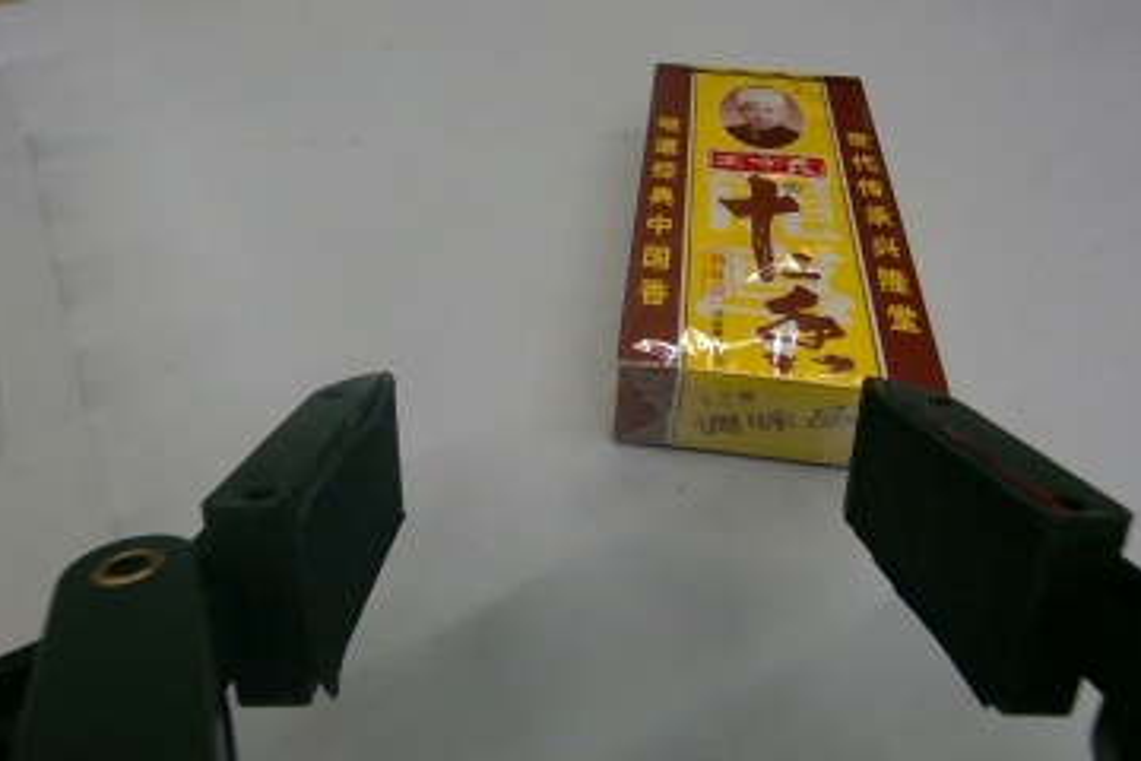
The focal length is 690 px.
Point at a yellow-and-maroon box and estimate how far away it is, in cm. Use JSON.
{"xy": [774, 309], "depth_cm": 13.1}
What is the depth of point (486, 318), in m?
0.164
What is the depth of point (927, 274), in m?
0.174
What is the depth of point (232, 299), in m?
0.168
